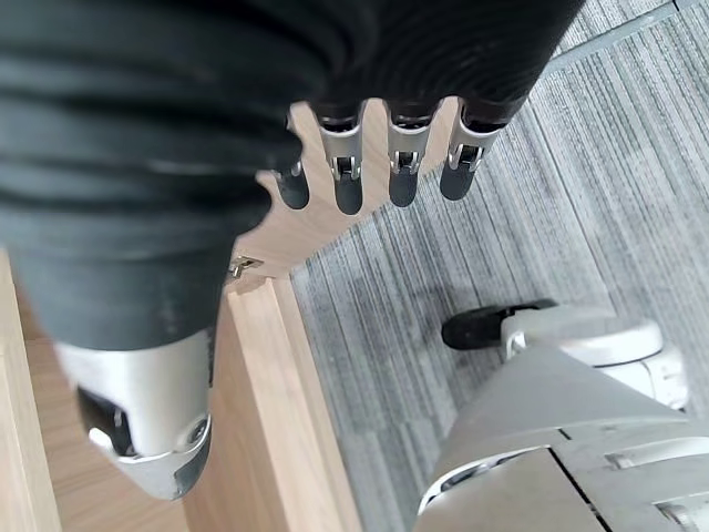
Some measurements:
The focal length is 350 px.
Question: Which of the point at x=202, y=421 or the point at x=699, y=267 is the shorter distance from the camera? Use a full sentence.
Answer: Of the point at x=202, y=421 and the point at x=699, y=267, the one in front from the camera's view is the point at x=202, y=421.

Question: Looking at this photo, what's the depth of the point at x=639, y=121? Use a full sentence.
Answer: The distance from the camera to the point at x=639, y=121 comes out to 48.8 cm.

Question: Please give distance of the point at x=639, y=121 from the point at x=484, y=266. Use a full sentence.
Answer: Between the point at x=639, y=121 and the point at x=484, y=266, the distance is 28.4 cm.

